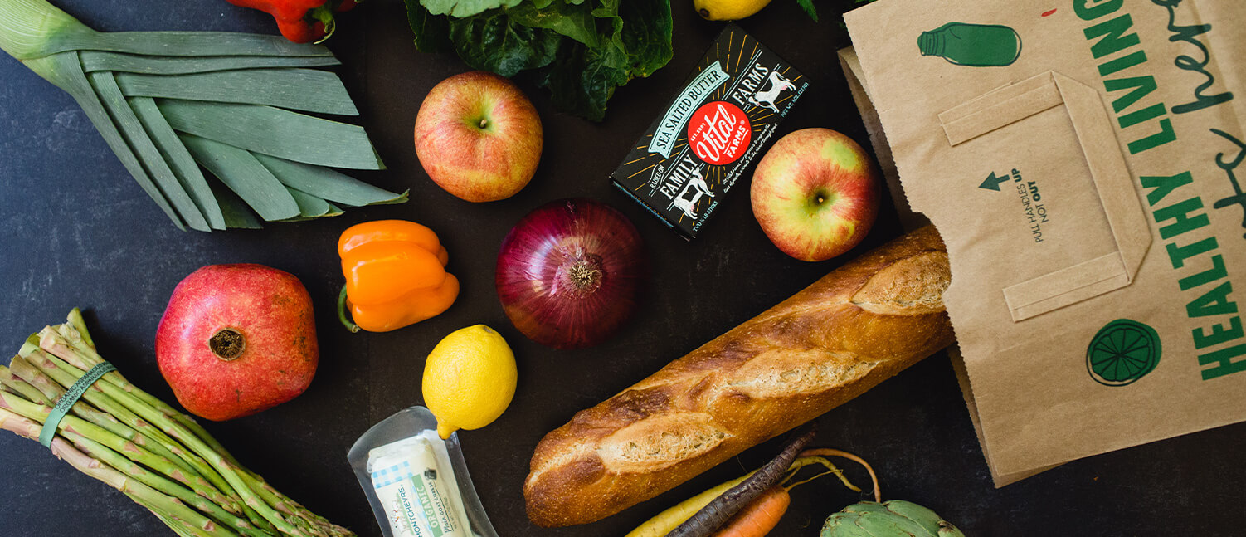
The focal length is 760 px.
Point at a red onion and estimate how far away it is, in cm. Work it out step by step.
Position in the image: (570, 273)
Endpoints: (523, 334), (617, 211)
Apparent size = √((617 - 523)² + (334 - 211)²) = 155 px
Physical size ≈ 9.4 cm
Distance = focal length · physical size / apparent size = 760 · 9.4 / 155 = 46.1 cm
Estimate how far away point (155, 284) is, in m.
0.502
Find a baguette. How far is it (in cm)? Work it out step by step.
Position in the image: (747, 384)
Endpoints: (528, 507), (950, 272)
Apparent size = √((950 - 528)² + (507 - 272)²) = 483 px
Physical size ≈ 28.2 cm
Distance = focal length · physical size / apparent size = 760 · 28.2 / 483 = 44.4 cm
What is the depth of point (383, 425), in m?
0.504
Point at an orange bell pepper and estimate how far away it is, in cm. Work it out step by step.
Position in the image: (392, 275)
Endpoints: (342, 272), (457, 280)
Apparent size = √((457 - 342)² + (280 - 272)²) = 115 px
Physical size ≈ 7.1 cm
Distance = focal length · physical size / apparent size = 760 · 7.1 / 115 = 46.9 cm
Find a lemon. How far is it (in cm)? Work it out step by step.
Position in the image: (469, 379)
Endpoints: (444, 437), (490, 328)
Apparent size = √((490 - 444)² + (437 - 328)²) = 118 px
Physical size ≈ 7.2 cm
Distance = focal length · physical size / apparent size = 760 · 7.2 / 118 = 46.4 cm
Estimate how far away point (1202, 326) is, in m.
0.373
